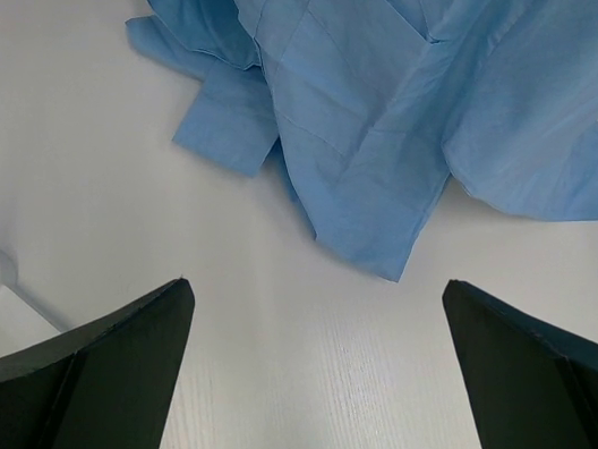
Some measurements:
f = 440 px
[request] Depth estimate for pixel column 498, row 219, please. Round it.
[reply] 48 centimetres
[request] Is pixel column 453, row 369 more than 76 centimetres from where the picture was taken? (Y/N)
[reply] N
[request] Pixel column 246, row 90 further away than pixel column 409, row 48? (Y/N)
[reply] Y
[request] what's the real distance pixel column 409, row 48 to pixel column 246, row 90
Round it.
[reply] 21 centimetres
[request] Quick sanity check: pixel column 235, row 420 more than 90 centimetres out from the camera? (Y/N)
[reply] N
[request] Compute the norm of the vector from pixel column 498, row 219 to pixel column 387, row 384. Round it.
[reply] 22 centimetres
